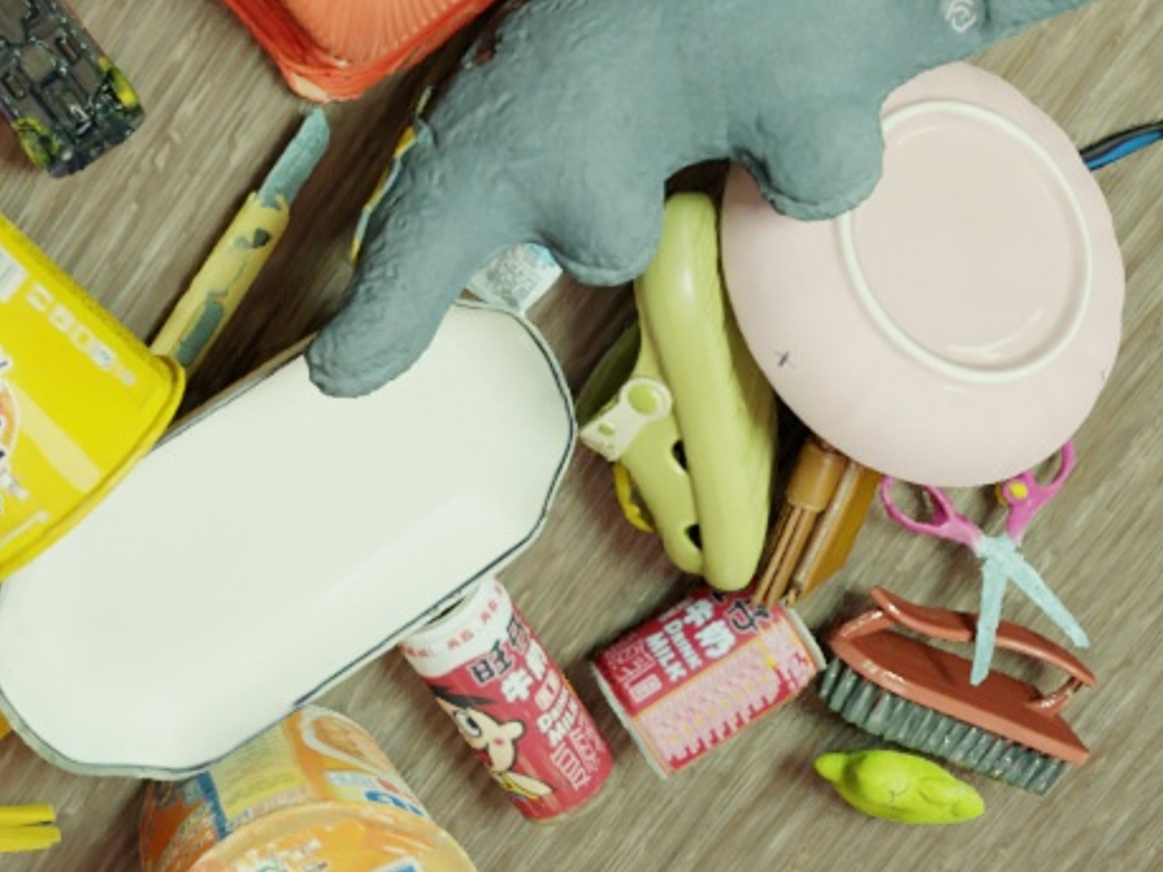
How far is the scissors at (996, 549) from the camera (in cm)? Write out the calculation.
Edges: (935, 486), (976, 685)
Physical size across the view ≈ 9.6 cm
Size in pixels = sqrt((976 - 935)^2 + (685 - 486)^2) = 203 px
Focal length ≈ 2320 px
Depth = focal length * physical size / size in pixels = 2320 * 9.6 / 203 = 109.7 cm
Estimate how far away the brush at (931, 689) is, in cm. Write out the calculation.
Edges: (825, 663), (1089, 751)
Physical size across the view ≈ 13.5 cm
Size in pixels = sqrt((1089 - 825)^2 + (751 - 663)^2) = 278 px
Depth = focal length * physical size / size in pixels = 2320 * 13.5 / 278 = 112.7 cm
